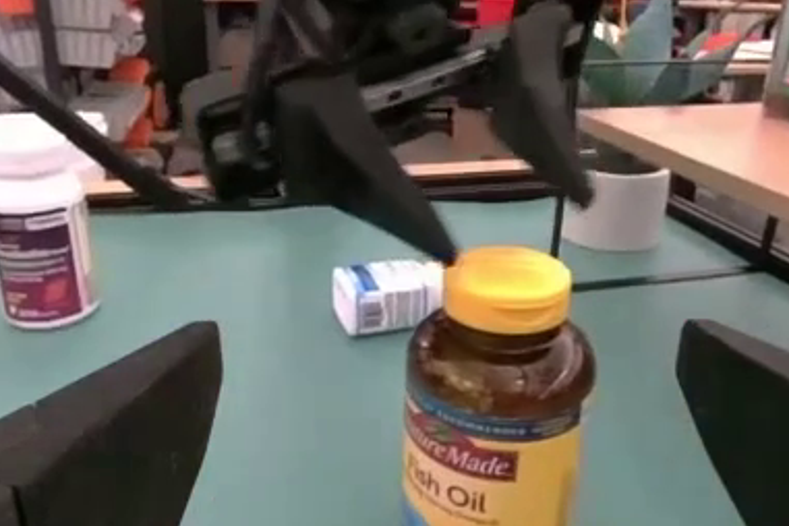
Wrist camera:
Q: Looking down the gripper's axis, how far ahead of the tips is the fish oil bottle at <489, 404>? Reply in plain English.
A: To be level with the fish oil bottle at <489, 404>, the gripper must still advance 9.8 centimeters.
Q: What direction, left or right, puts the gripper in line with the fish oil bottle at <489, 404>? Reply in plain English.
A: The lateral correction needed for the fish oil bottle at <489, 404> is to the right.
